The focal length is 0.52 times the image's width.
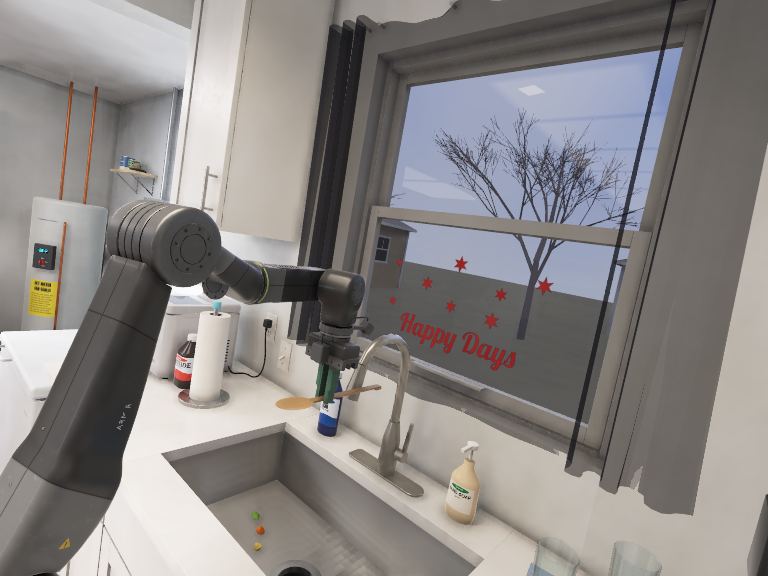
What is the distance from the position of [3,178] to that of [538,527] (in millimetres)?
4641

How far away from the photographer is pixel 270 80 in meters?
1.354

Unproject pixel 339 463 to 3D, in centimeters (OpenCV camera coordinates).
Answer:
(-12.5, 49.3, 115.7)

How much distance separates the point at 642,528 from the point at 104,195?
15.757ft

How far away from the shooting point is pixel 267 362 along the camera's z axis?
1665mm

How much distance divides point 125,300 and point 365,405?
0.947 metres

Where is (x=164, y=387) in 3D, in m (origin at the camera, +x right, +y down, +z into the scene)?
(-0.753, 0.341, 1.412)

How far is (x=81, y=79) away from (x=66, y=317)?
197.1 centimetres

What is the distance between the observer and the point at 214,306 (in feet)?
4.379

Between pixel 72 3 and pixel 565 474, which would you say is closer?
pixel 565 474

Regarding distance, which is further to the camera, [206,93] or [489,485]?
[206,93]

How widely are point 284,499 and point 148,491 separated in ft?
1.540

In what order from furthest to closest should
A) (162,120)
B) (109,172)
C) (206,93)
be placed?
(109,172)
(162,120)
(206,93)

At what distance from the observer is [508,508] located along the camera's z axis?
99.6 cm

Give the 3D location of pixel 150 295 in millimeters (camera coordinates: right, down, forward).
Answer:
(-272, 9, 479)

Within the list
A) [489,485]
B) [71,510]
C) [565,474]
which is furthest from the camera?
[489,485]

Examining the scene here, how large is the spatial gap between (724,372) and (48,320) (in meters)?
4.360

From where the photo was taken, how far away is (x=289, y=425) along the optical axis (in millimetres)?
1309

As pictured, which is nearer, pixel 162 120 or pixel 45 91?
pixel 162 120

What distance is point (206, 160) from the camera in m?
1.388

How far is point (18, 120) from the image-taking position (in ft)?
11.458

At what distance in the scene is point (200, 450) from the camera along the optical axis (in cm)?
111.3

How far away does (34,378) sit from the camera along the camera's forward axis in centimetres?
154.5
